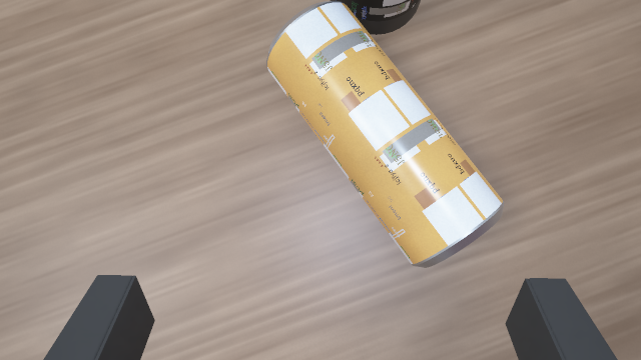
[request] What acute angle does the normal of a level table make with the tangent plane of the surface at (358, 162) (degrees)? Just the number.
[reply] 38
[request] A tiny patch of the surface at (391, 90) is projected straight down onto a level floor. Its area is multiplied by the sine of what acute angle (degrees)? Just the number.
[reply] 67
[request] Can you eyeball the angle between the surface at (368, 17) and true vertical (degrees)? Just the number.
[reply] 1
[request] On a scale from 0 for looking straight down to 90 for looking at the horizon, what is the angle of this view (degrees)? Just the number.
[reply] 10
